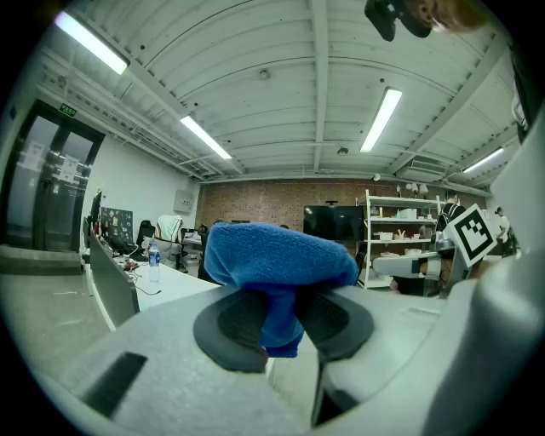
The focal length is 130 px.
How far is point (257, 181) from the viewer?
3516mm

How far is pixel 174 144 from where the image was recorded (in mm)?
2107

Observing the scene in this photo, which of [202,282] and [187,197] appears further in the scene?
[187,197]

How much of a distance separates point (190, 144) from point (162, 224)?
6.244ft

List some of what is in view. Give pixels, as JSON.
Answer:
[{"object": "blue cloth", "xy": [277, 261]}]

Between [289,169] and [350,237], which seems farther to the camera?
[289,169]

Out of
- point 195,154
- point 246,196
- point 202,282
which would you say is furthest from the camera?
point 246,196

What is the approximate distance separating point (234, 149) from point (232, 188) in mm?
1294

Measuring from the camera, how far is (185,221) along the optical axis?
3438 mm

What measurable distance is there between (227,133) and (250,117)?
62.8cm

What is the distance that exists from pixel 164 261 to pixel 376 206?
4.074 metres

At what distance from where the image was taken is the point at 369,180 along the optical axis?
2.885m

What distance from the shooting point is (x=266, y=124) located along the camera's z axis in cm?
195.1

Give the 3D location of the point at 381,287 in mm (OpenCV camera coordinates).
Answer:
(2251, 1532, 2109)

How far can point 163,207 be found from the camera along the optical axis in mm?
2795

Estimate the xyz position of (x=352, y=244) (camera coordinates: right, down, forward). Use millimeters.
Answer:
(1791, 677, 2756)

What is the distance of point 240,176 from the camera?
3514 mm

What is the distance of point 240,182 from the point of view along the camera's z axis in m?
3.619
